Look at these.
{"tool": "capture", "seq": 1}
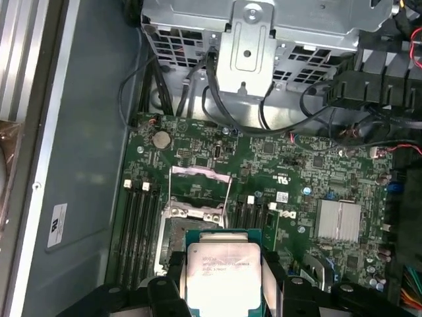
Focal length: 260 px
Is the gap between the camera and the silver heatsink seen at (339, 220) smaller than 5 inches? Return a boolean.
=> False
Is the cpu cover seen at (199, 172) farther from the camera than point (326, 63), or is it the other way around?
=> The cpu cover seen at (199, 172)
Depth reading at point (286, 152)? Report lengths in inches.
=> 11.8 inches
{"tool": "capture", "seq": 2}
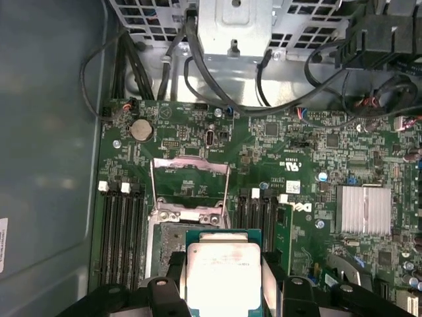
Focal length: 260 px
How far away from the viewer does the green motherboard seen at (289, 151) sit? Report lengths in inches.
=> 9.7 inches
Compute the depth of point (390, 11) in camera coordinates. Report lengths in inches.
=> 6.9 inches
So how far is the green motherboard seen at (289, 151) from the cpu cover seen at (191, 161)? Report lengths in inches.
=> 3.6 inches
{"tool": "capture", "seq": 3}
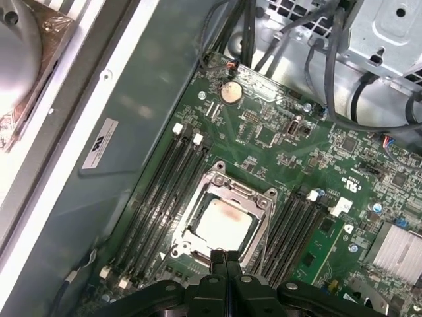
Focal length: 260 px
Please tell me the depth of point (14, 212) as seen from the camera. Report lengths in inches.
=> 4.0 inches
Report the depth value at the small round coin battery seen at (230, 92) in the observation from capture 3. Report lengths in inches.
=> 9.6 inches
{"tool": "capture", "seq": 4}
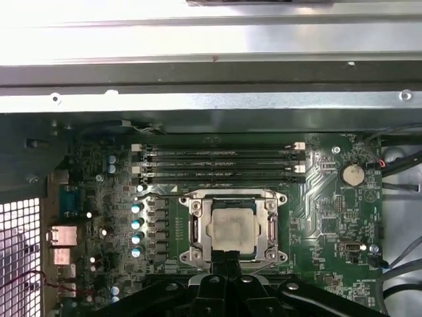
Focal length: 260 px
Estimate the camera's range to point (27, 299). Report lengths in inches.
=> 7.9 inches
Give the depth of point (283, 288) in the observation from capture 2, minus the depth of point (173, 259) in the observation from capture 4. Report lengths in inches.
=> -5.7 inches
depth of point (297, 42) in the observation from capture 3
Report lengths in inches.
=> 10.4 inches
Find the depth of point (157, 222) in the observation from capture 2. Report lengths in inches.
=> 9.5 inches
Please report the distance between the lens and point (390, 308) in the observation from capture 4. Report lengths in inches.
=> 10.2 inches
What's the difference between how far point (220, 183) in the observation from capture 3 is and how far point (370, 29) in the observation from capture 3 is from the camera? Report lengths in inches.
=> 3.0 inches
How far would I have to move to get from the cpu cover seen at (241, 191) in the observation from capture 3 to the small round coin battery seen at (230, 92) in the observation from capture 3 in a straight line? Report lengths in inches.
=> 3.6 inches
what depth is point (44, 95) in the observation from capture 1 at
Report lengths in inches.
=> 6.1 inches
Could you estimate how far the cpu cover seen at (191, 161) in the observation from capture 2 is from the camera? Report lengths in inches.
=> 9.6 inches
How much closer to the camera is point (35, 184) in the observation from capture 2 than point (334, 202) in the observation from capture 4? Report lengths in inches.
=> 3.3 inches
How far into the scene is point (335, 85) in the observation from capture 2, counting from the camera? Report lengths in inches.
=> 9.8 inches
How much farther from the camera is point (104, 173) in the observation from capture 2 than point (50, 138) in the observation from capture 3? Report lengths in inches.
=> 5.7 inches
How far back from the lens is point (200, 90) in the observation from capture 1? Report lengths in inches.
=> 12.6 inches
